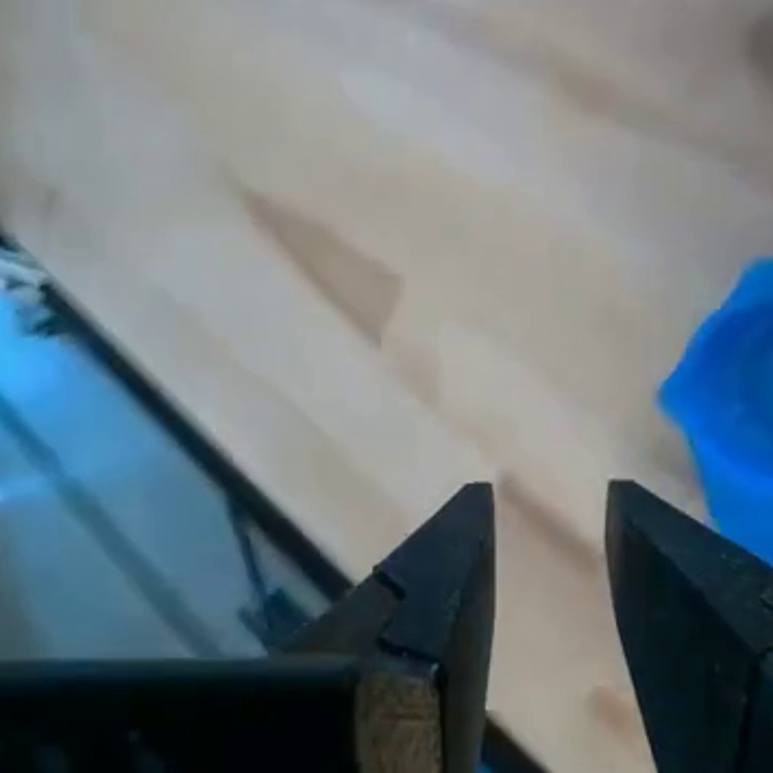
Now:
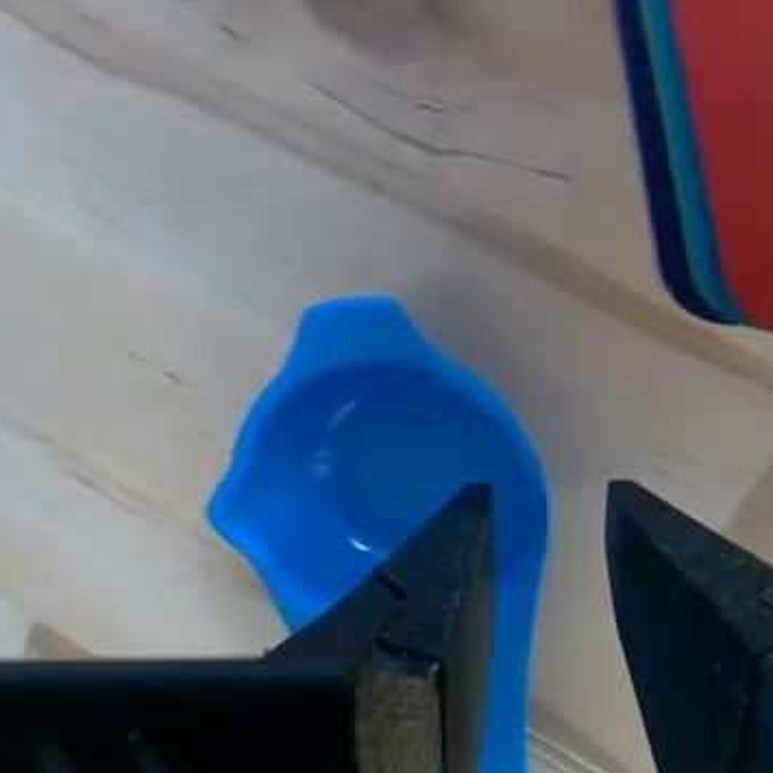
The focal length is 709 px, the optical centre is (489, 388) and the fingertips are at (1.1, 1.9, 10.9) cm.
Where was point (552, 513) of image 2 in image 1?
out of view
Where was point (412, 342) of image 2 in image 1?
out of view
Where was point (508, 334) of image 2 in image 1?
out of view
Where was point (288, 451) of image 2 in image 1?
[719, 358]
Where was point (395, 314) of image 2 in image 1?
out of view
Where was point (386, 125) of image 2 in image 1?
out of view
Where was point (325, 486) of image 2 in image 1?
[738, 387]
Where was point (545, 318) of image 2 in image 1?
out of view
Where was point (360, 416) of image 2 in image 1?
out of view
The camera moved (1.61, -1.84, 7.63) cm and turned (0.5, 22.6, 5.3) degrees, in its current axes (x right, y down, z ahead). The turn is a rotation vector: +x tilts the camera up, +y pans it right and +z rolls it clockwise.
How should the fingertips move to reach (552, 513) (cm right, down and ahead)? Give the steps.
In image 1: out of view, so can't triangulate
Estimated depth ≈ 13.5 cm
Right of the camera = (x - centre x) · depth / focal length = (552 - 489) · 13.5 / 709 = 1.2 cm
Down from the camera = (y - centre y) · depth / focal length = (513 - 388) · 13.5 / 709 = 2.4 cm
Offset = (right, down, depth) - fingertips = (1.2, 2.4, 13.5) - (1.1, 1.9, 10.9) = (0.1, 0.5, 2.6) cm
Would the fingertips close on that exact spot? no
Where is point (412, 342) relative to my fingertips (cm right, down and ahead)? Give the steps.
In image 1: out of view, so can't triangulate
Estimated depth ≈ 10.9 cm
Right of the camera = (x - centre x) · depth / focal length = (412 - 489) · 10.9 / 709 = -1.2 cm
Down from the camera = (y - centre y) · depth / focal length = (342 - 388) · 10.9 / 709 = -0.7 cm
Offset = (right, down, depth) - fingertips = (-1.2, -0.7, 10.9) - (1.1, 1.9, 10.9) = (-2.3, -2.6, 0.0) cm
Would the fingertips close on that exact spot? no
